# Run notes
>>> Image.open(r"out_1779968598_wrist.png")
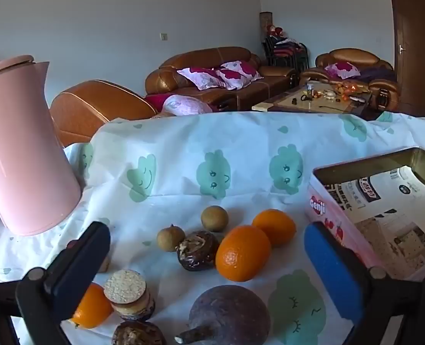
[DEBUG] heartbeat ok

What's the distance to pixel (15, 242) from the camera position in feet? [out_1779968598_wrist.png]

Approximately 0.7 feet

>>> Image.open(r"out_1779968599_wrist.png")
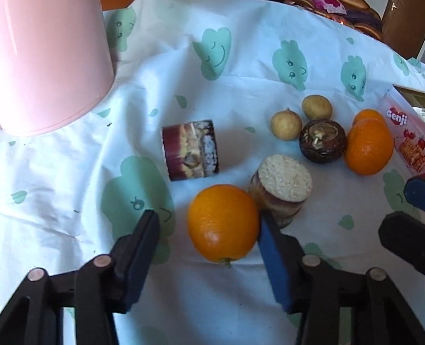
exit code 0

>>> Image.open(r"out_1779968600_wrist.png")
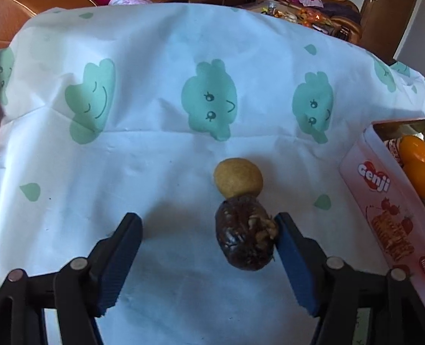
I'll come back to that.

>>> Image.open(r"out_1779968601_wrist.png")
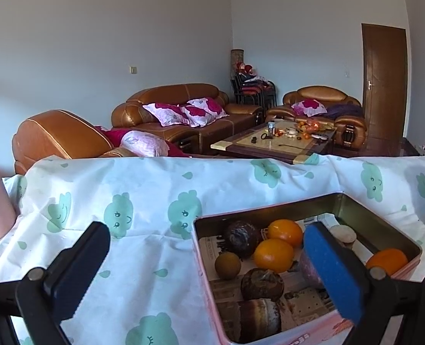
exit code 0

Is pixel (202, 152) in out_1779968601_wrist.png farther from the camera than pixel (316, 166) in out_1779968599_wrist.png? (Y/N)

Y

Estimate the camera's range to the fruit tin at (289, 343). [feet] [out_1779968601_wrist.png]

Approximately 0.4 feet

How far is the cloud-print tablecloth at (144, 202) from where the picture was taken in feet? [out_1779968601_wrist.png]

Approximately 1.0 feet

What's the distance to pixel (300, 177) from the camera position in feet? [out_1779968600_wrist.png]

Approximately 0.5 feet

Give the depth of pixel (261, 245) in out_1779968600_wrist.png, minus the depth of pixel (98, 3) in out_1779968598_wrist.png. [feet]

-5.3 feet

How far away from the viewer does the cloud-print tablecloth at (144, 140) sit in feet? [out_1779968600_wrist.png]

Approximately 0.5 feet

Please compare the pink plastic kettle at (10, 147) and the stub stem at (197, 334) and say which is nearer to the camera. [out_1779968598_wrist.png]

The stub stem

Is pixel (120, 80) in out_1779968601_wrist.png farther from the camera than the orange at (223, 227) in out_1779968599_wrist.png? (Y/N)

Y

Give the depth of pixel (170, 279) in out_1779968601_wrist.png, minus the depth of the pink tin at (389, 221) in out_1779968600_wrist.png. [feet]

0.3 feet

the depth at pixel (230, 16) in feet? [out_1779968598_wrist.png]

Approximately 10.6 feet

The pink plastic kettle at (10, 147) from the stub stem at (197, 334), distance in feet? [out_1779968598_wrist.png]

Approximately 0.9 feet

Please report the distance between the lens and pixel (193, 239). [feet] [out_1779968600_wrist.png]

Approximately 0.4 feet

